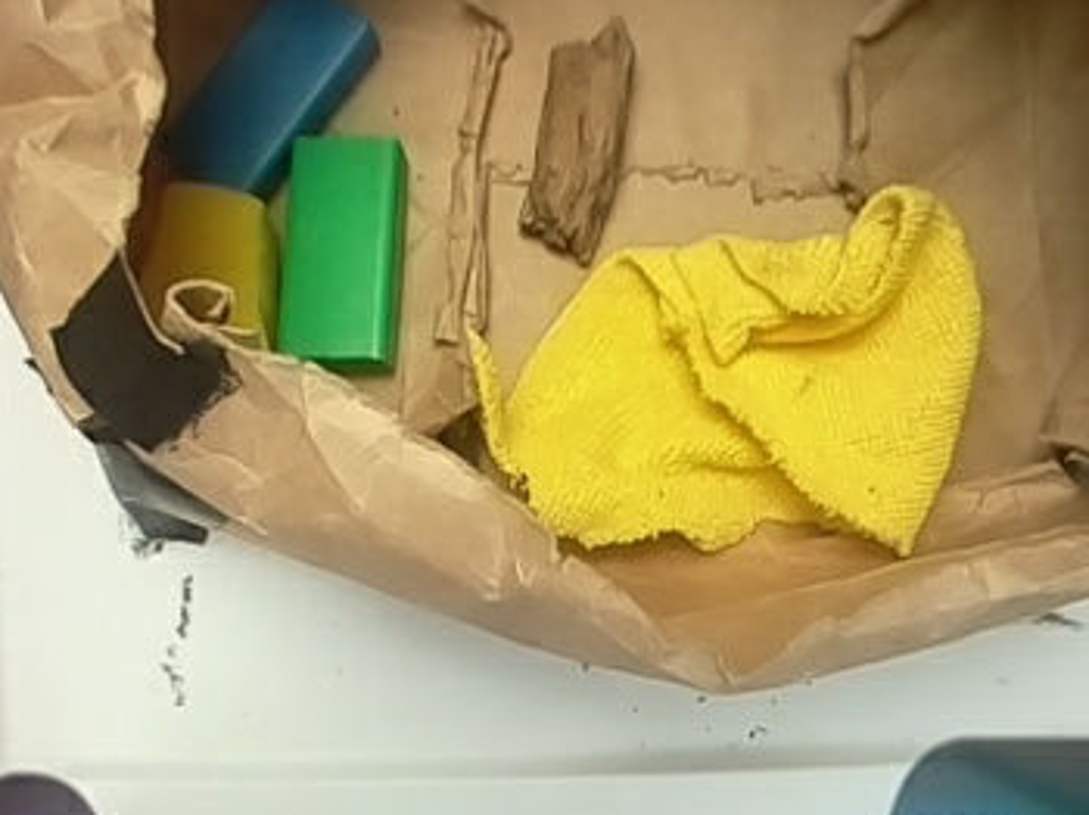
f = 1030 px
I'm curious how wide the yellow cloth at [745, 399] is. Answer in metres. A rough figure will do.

0.08 metres

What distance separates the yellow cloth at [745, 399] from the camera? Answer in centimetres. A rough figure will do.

25 centimetres

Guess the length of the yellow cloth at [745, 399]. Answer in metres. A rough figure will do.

0.12 metres

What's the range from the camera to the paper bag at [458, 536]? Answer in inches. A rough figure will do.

6 inches

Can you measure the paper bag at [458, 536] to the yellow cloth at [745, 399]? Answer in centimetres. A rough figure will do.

13 centimetres

